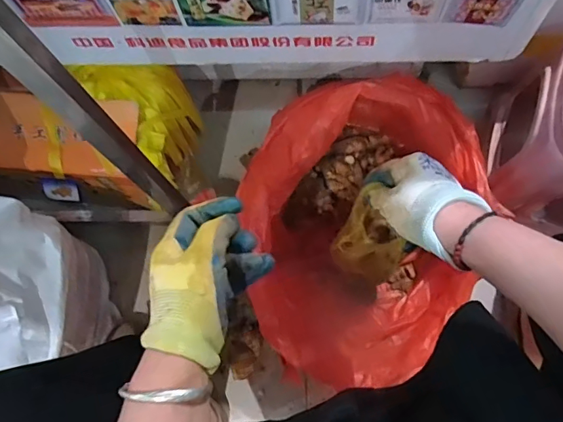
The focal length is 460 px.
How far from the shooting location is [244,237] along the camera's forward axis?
1.275 ft

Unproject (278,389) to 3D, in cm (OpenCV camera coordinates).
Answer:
(-0.5, 28.5, 73.0)

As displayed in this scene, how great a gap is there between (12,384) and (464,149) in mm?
594

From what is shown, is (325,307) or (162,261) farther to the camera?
(325,307)

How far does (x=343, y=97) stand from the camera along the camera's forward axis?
1.910 feet

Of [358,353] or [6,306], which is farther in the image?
[358,353]

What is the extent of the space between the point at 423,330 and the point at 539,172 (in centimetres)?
28.2

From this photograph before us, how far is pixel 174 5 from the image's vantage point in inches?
20.54

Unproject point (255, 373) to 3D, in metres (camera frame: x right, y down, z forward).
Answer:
(-0.041, 0.264, 0.745)

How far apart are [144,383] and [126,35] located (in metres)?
0.43

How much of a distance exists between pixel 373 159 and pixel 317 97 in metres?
0.24

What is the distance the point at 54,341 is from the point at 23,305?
0.186 feet

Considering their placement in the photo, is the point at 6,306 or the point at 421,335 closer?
the point at 6,306

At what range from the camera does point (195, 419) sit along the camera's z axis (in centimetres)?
32.4

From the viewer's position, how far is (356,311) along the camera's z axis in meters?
0.72

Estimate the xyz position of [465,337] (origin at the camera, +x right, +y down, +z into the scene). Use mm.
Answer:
(169, 116, 408)

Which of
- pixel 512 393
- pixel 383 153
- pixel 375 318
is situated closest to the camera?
pixel 512 393

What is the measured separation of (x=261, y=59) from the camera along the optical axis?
0.60 meters

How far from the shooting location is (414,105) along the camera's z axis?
1.958 feet

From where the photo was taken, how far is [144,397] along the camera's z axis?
314 millimetres

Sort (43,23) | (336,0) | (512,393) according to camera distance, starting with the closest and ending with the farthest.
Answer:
(512,393), (336,0), (43,23)

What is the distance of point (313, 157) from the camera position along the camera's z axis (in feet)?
1.97

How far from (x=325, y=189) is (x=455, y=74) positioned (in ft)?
1.18
